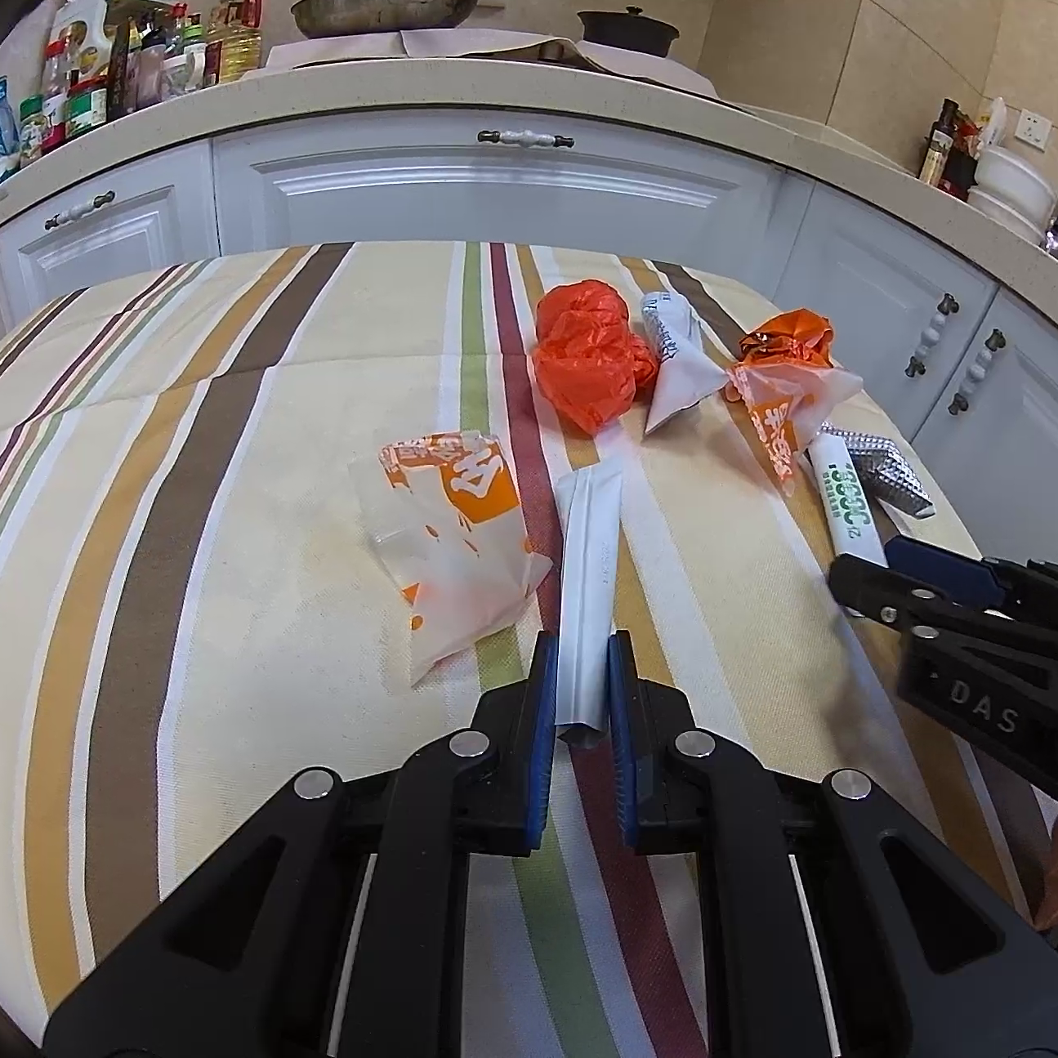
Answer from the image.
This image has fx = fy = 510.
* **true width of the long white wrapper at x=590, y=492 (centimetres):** 1.4
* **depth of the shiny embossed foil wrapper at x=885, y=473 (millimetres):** 197
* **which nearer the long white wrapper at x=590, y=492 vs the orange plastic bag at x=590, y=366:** long white wrapper
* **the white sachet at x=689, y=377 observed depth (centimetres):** 20.0
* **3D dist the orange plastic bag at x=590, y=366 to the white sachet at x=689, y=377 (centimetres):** 4.6
